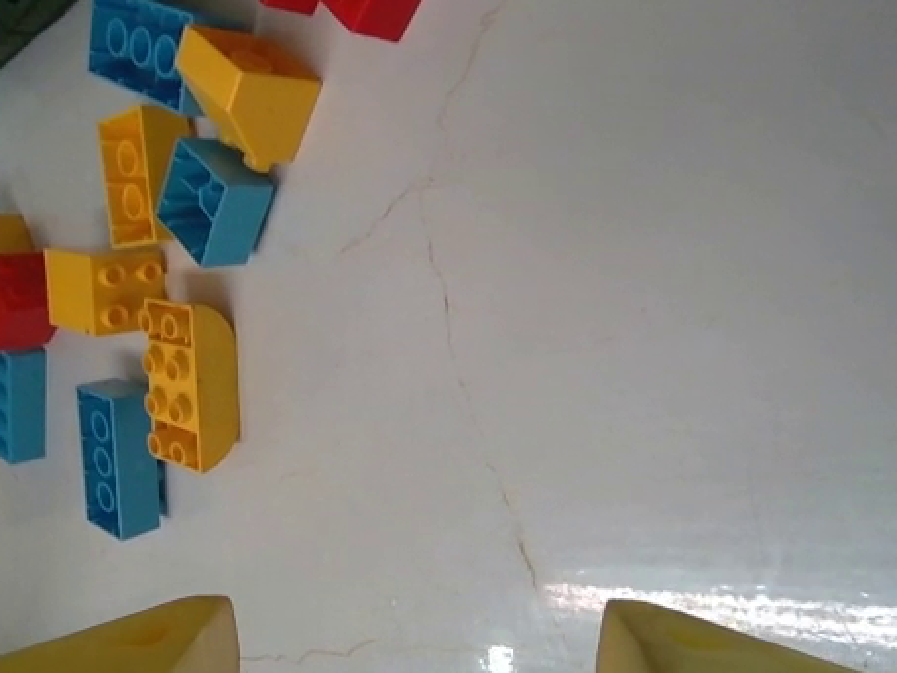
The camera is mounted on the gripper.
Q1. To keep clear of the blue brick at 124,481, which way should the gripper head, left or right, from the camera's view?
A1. Right

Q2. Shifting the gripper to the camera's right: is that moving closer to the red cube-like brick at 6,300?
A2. No

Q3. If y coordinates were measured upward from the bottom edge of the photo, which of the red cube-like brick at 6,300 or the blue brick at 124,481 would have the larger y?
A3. The red cube-like brick

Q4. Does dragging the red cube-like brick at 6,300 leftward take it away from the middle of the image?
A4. Yes

